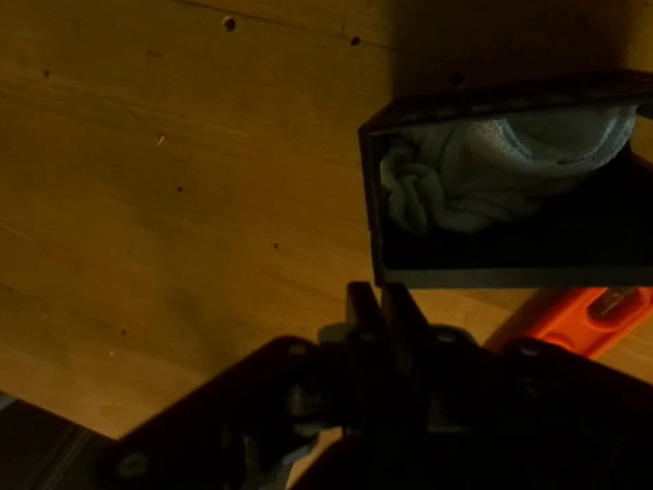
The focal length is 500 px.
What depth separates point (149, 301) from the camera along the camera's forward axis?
0.461m

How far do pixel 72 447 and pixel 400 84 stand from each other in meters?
1.067

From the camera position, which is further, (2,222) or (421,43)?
(2,222)

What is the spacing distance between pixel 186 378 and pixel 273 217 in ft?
0.658

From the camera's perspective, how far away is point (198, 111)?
37.8 centimetres

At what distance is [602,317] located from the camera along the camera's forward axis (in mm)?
355

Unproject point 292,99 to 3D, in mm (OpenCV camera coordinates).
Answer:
(-25, -104, 357)

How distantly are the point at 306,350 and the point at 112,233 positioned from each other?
1.235 ft

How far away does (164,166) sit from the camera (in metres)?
0.403

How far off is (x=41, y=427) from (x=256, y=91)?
1034mm

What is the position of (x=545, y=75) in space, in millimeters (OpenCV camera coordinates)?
(131, -102, 315)

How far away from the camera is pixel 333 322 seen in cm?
41.6

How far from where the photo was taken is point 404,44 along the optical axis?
326 mm

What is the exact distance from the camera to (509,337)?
0.384m

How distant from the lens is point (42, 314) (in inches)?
19.88

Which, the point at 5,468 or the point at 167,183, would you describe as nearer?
the point at 167,183

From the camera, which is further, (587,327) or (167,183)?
(167,183)
